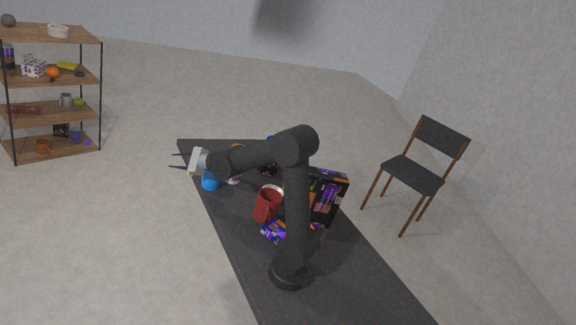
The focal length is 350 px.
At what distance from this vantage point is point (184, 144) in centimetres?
143.5

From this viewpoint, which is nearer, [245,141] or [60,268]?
[245,141]

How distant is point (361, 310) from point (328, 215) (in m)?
0.332

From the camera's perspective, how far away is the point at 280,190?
4.314 ft

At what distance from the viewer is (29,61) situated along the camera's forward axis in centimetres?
219.2

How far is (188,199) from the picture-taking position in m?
2.493

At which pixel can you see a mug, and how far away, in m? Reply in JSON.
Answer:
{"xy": [267, 208], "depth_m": 1.117}

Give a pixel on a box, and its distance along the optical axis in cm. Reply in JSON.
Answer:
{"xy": [274, 230], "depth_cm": 111.7}

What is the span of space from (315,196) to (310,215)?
3.14 inches

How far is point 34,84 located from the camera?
2.108 meters

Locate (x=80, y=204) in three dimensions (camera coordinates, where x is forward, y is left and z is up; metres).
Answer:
(2.165, 1.276, -0.258)

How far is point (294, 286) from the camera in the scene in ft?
3.130

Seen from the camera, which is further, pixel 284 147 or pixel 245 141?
pixel 245 141

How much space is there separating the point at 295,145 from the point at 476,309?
229.3 cm

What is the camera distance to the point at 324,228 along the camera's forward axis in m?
1.244

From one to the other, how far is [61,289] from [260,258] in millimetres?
1241

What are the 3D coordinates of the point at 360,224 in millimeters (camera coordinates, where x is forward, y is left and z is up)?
(2845, -582, -498)

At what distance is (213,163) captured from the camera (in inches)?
39.83

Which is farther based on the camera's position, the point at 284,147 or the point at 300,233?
the point at 300,233
